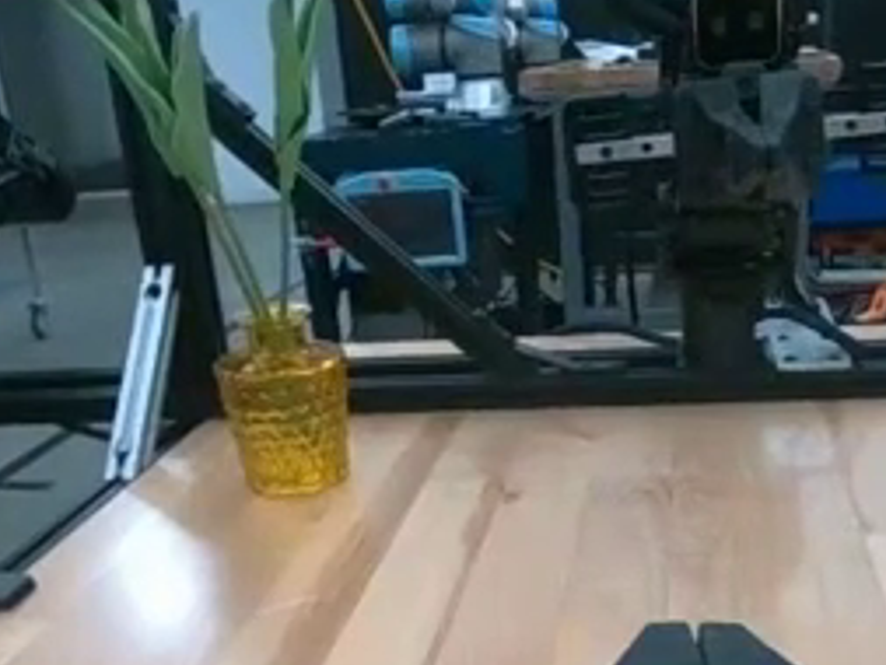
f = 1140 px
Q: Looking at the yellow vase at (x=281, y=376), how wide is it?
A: Close to 0.066 meters.
